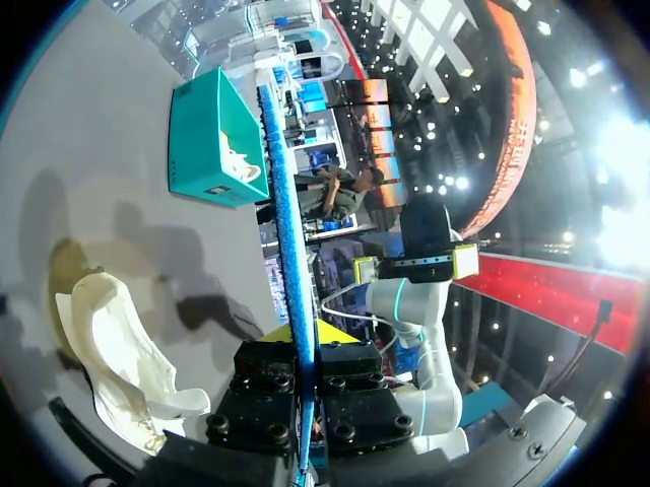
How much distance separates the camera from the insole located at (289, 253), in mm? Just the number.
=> 63
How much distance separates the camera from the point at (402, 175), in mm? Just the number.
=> 6015
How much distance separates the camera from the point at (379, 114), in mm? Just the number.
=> 5662
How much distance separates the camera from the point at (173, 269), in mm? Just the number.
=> 356
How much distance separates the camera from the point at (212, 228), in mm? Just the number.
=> 554
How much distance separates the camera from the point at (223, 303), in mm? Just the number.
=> 535
